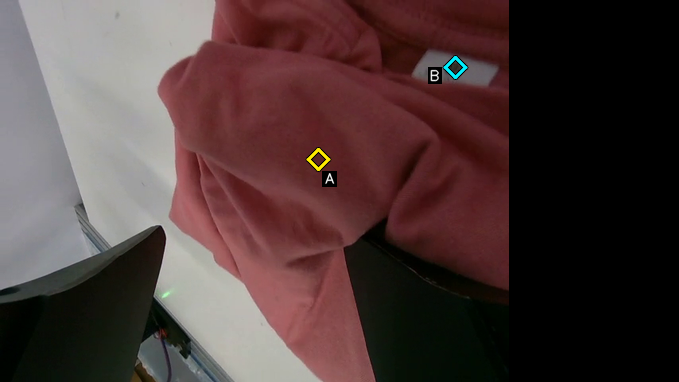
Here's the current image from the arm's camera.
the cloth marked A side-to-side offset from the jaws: right: 2.6 centimetres
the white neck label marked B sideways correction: right: 7.8 centimetres
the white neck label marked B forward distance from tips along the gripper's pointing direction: 2.8 centimetres
